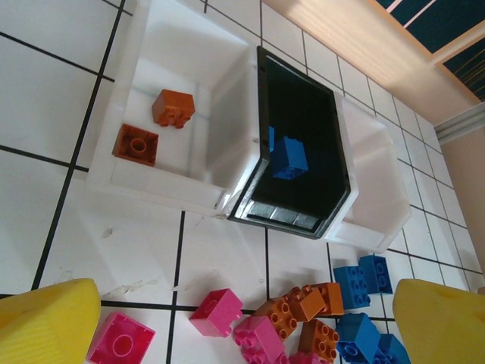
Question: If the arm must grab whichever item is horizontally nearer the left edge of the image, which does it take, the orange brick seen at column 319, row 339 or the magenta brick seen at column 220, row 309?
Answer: the magenta brick

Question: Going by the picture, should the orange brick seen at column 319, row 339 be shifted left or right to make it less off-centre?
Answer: left

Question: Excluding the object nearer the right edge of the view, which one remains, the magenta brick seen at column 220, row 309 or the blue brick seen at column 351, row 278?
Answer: the magenta brick

